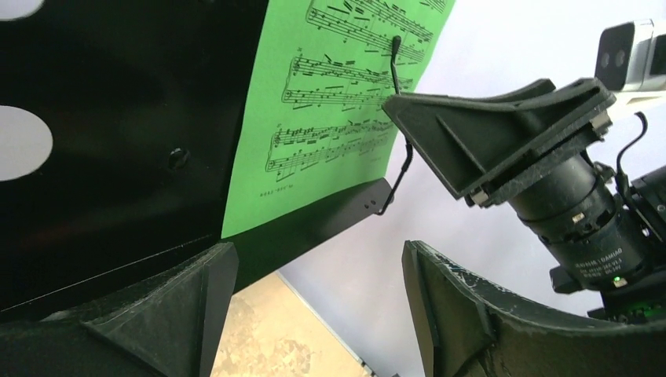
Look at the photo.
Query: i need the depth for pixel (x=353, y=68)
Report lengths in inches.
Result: around 8.2 in
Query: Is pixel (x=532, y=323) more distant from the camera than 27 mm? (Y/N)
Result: Y
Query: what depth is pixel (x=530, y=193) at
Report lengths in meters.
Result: around 0.215 m
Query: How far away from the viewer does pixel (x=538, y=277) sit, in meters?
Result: around 0.540 m
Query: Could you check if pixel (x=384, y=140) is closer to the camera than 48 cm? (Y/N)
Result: Y
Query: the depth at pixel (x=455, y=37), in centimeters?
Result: around 51.3 cm
